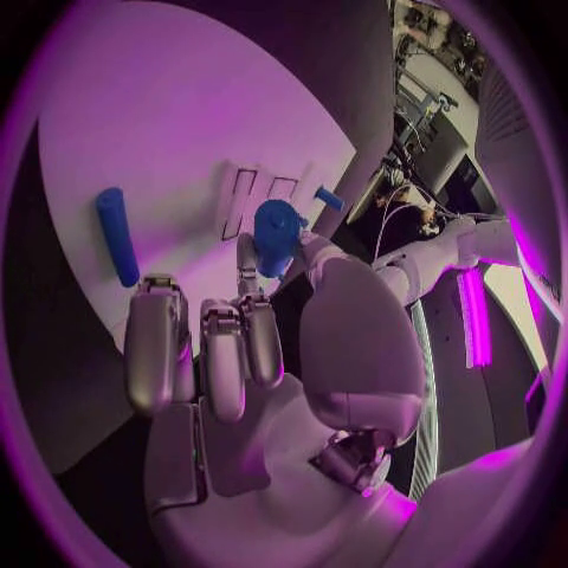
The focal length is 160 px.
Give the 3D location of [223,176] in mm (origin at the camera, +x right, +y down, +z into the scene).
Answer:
(-42, -64, 105)

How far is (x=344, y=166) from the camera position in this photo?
0.871 ft

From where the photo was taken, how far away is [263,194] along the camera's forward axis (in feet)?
0.430

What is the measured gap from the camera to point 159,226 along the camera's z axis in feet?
0.287

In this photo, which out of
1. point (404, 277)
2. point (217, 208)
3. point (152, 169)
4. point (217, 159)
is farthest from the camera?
point (404, 277)

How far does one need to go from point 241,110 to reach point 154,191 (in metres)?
0.068

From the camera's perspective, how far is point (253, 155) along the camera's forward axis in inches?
4.41

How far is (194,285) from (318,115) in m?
0.197

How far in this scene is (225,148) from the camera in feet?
0.295

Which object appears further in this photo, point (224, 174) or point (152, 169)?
point (224, 174)

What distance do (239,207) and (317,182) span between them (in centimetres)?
15.5

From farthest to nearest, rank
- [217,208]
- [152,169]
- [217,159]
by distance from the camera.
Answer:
1. [217,208]
2. [217,159]
3. [152,169]

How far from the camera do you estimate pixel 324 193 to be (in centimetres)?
22.5

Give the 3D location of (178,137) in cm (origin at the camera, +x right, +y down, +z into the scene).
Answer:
(-5.6, -6.4, 6.3)

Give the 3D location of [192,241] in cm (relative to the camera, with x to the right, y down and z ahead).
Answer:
(-7.4, -2.8, 12.1)

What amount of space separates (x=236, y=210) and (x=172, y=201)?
5.3cm

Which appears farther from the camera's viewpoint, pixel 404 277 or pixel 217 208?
pixel 404 277

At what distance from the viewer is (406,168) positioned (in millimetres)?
582

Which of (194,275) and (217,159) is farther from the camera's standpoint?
(194,275)

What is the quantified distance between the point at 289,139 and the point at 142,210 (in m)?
0.129

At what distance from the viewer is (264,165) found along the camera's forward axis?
12.7 centimetres

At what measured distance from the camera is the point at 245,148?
0.333ft

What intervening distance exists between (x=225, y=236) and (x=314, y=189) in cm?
16.6
